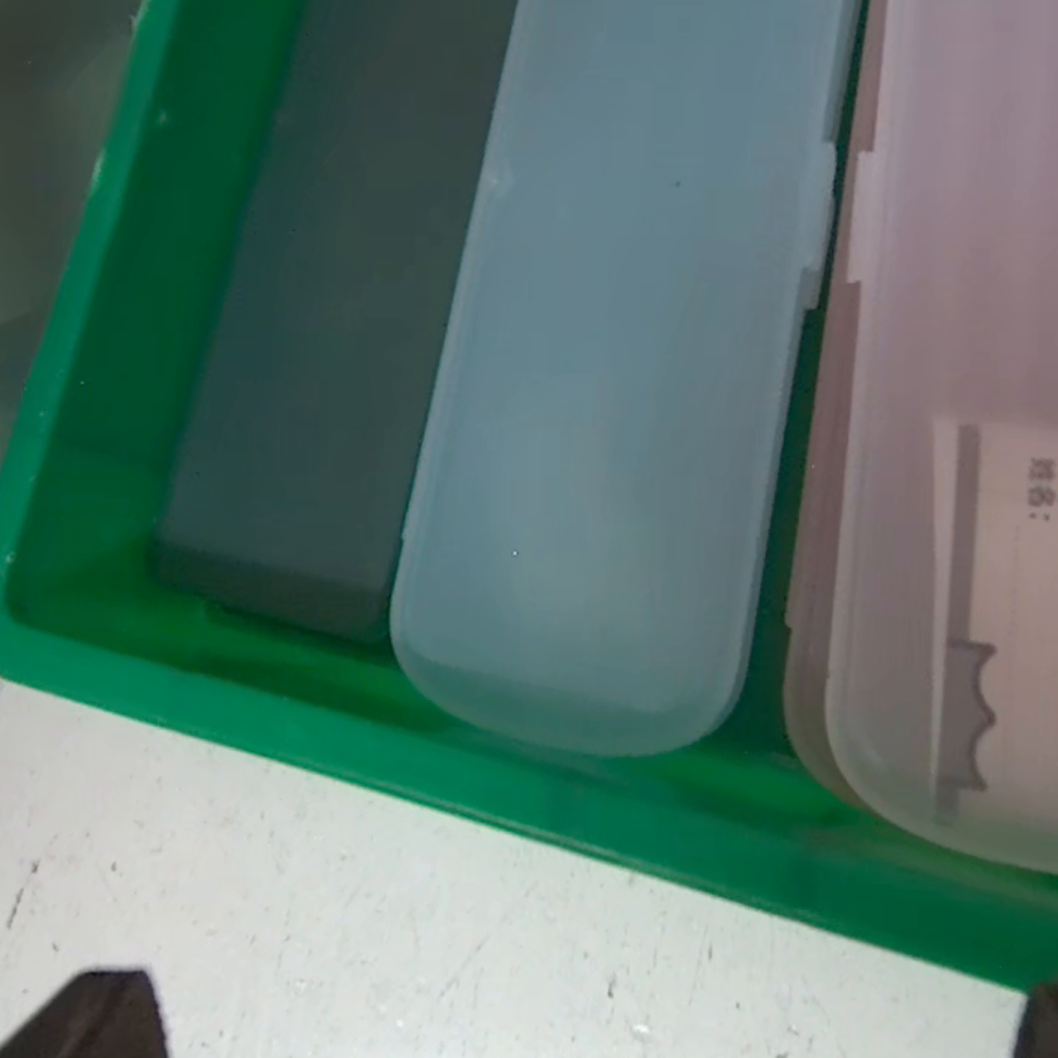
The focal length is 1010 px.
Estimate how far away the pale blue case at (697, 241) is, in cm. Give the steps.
Physical span ≈ 8.1 cm
Edge pixels: (477, 199), (821, 265)
Span in the image = √((821 - 477)² + (265 - 199)²) = 350 px
Depth = focal length · physical span / span in the image = 1010 · 8.1 / 350 = 23.4 cm
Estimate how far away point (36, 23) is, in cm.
31.2
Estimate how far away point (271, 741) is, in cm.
19.3
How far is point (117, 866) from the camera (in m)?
0.264
